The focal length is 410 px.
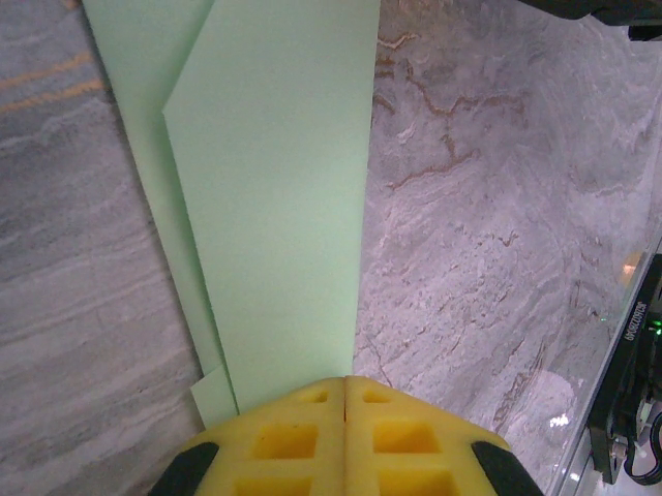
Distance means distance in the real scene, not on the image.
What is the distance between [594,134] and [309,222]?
0.20 metres

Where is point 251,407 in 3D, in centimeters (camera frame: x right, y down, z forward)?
(-1.7, 3.1, 8.0)

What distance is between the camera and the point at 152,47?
0.204 ft

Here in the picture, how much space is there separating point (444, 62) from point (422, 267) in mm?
59

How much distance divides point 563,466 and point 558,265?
12.2 cm

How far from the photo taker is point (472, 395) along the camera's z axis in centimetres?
14.4

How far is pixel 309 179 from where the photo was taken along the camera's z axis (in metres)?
0.08

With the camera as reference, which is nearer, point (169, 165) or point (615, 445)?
point (169, 165)

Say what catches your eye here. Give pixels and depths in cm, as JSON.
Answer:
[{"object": "paper", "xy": [280, 185], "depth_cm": 7.9}]

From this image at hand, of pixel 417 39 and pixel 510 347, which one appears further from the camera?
pixel 510 347

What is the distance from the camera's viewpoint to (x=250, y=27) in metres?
0.07

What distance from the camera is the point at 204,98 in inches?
2.66

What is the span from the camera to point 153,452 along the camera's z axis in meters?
0.07

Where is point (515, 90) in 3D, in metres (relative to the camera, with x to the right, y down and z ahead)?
(0.066, -0.058, 0.147)

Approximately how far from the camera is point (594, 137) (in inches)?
8.41

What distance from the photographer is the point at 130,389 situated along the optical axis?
2.55 inches

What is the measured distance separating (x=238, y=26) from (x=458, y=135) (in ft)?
0.25
